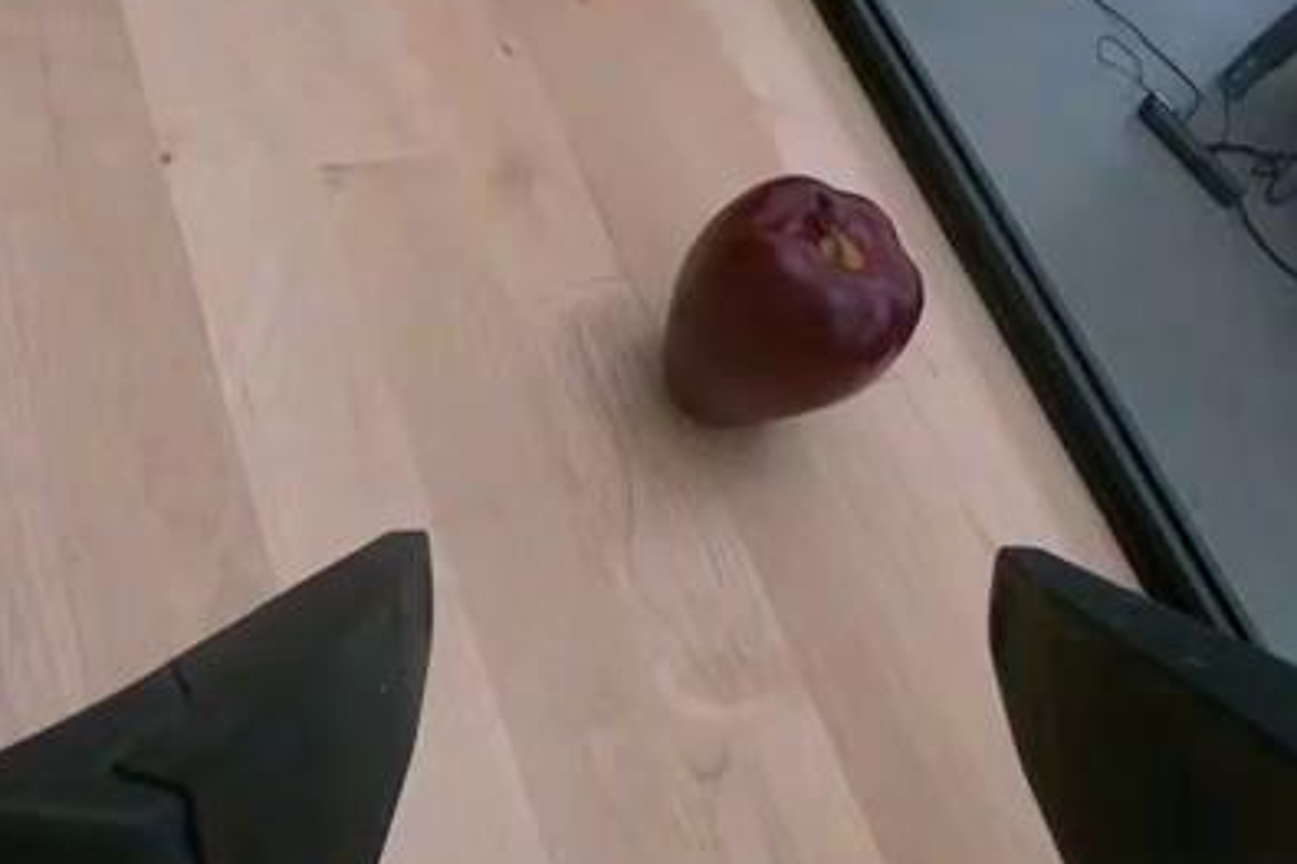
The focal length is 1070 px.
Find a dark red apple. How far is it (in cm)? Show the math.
Pixel: (796, 310)
Endpoints: (664, 371), (898, 237)
Span in pixels = √((898 − 664)² + (371 − 237)²) = 270 px
True span ≈ 8.2 cm
Distance from the camera = focal length × true span / span in pixels = 1070 × 8.2 / 270 = 32.5 cm
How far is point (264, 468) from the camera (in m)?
0.290
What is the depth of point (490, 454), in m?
0.319
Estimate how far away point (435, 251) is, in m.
0.347
